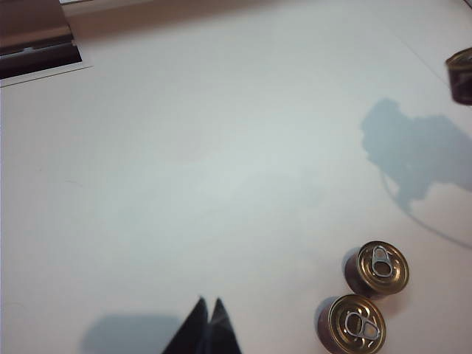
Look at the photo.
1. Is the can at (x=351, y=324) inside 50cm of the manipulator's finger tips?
Yes
